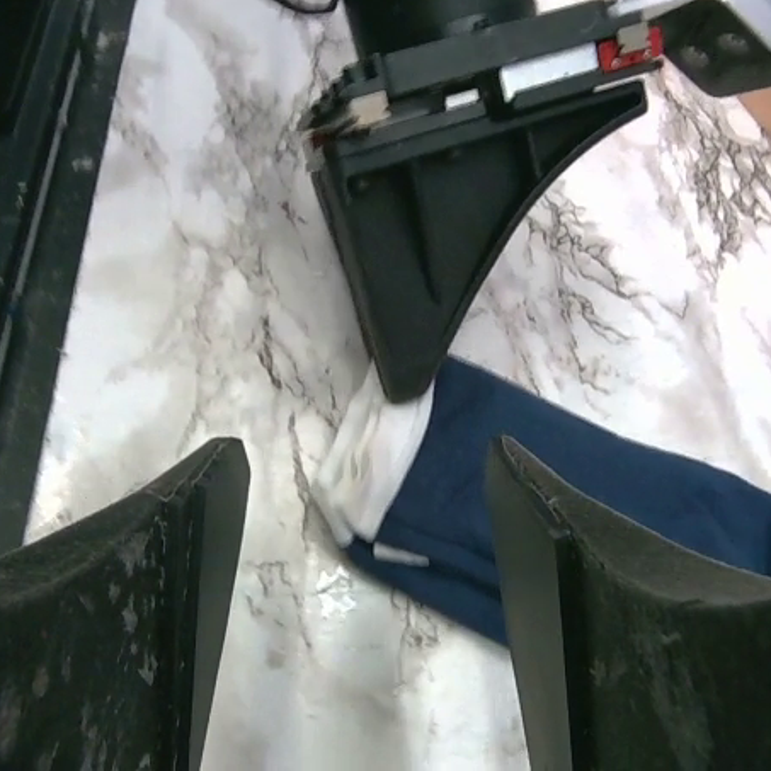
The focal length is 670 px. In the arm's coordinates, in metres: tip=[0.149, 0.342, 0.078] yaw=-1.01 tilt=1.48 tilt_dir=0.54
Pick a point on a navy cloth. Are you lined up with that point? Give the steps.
Navy cloth: pixel (695, 502)
Where the gripper would land, going straight down: (317, 555)
Offset right in the picture ≈ 0.129 m
Offset up in the picture ≈ 0.023 m
Picture right, in the arm's axes = (cos(yaw), sin(yaw)) = (cos(-1.01), sin(-1.01)) = (0.532, -0.847)
Picture up, in the arm's axes = (-sin(yaw), cos(yaw)) = (0.847, 0.532)
Move = offset right * picture right + offset up * picture up = 0.129 * (0.532, -0.847) + 0.023 * (0.847, 0.532) = (0.088, -0.097) m
Goal = tip + move = (0.149, 0.342) + (0.088, -0.097) = (0.237, 0.245) m
Distance to move = sqrt(0.088^2 + (-0.097)^2) = 0.131 m
Lined up (within 0.02 m)? 0.131 >= 0.02, so no
